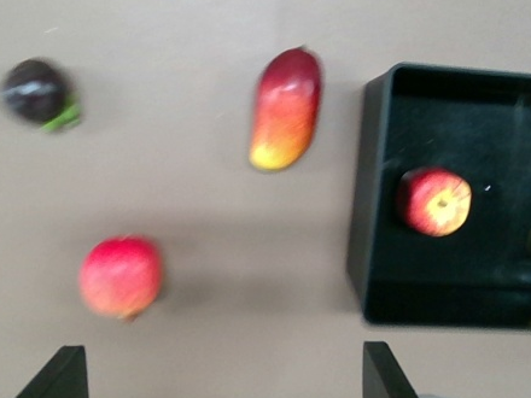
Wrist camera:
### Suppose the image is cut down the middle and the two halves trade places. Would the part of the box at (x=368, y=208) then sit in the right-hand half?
no

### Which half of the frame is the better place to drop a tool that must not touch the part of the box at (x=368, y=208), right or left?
left

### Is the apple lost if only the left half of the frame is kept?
yes

